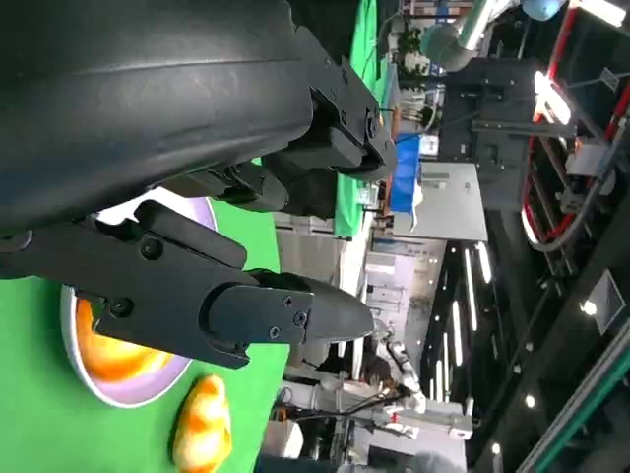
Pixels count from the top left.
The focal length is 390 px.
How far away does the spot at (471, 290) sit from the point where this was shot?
585.8 cm, roughly.

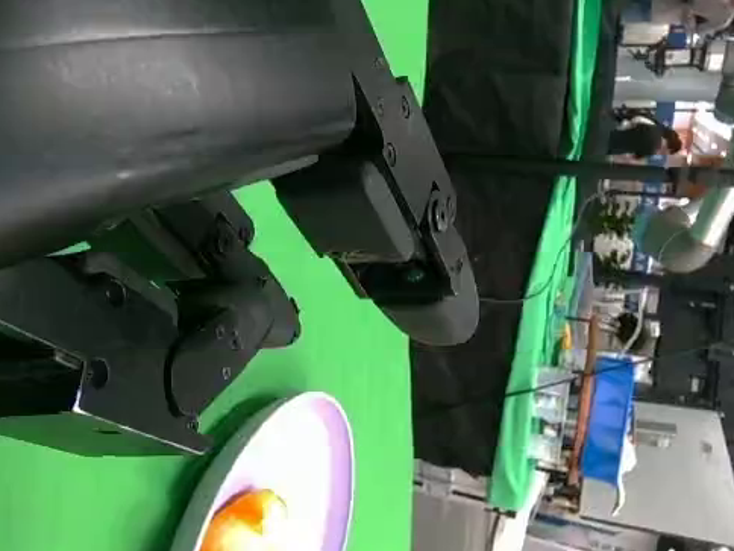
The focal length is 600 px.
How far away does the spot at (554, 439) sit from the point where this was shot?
115.1 cm, roughly.

